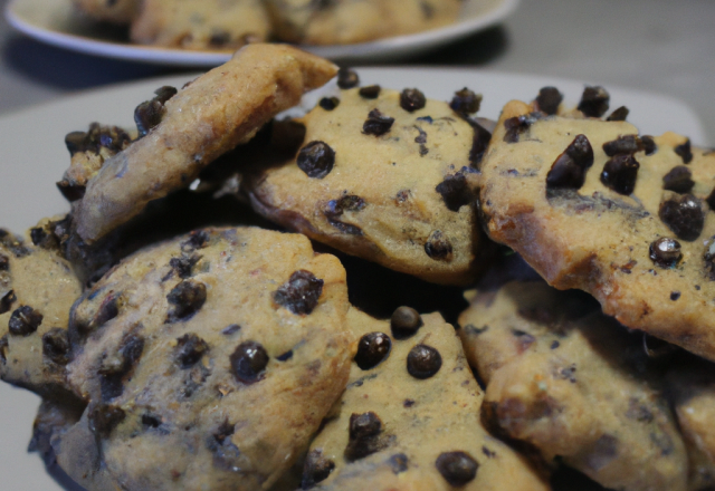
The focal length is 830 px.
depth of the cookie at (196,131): 18.0cm
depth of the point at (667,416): 16.9cm
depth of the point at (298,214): 19.4cm
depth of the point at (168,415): 17.1cm
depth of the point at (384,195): 19.2cm
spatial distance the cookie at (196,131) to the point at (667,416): 11.5cm
